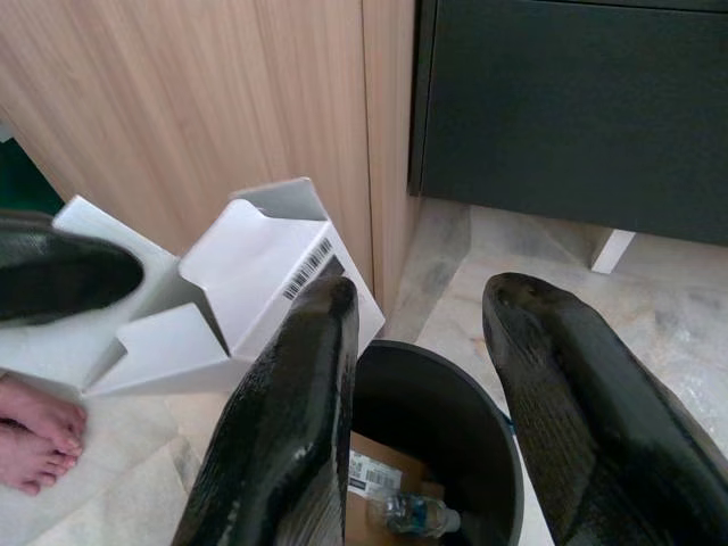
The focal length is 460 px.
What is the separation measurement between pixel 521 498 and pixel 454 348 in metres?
0.397

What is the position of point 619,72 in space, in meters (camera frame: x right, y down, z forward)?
(0.314, -0.235, 0.553)

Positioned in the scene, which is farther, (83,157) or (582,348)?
(83,157)

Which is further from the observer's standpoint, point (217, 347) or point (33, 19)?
point (33, 19)

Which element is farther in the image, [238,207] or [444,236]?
[444,236]

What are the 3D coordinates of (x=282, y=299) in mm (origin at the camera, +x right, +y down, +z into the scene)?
(-26, 11, 155)

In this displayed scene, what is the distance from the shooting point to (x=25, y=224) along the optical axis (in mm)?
149

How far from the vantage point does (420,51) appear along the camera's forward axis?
60.1 cm

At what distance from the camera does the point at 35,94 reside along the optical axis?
25.05 inches

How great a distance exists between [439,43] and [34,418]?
33.22 inches

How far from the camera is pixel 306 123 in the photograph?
0.543 metres

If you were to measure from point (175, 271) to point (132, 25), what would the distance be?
0.444 m

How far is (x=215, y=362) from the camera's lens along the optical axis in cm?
15.8

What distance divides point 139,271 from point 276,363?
122mm

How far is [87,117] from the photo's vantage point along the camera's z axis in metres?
0.646

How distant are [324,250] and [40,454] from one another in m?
0.833

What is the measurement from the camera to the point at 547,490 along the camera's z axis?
0.239 ft

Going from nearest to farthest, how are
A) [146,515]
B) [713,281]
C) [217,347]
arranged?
[217,347], [146,515], [713,281]

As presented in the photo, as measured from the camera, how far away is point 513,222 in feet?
3.111

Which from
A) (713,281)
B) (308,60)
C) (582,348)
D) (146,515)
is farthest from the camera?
(713,281)

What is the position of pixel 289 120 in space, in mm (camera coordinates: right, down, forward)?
(-82, -173, 545)

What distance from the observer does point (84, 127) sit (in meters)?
0.668

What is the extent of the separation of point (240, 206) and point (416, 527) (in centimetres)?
50.4
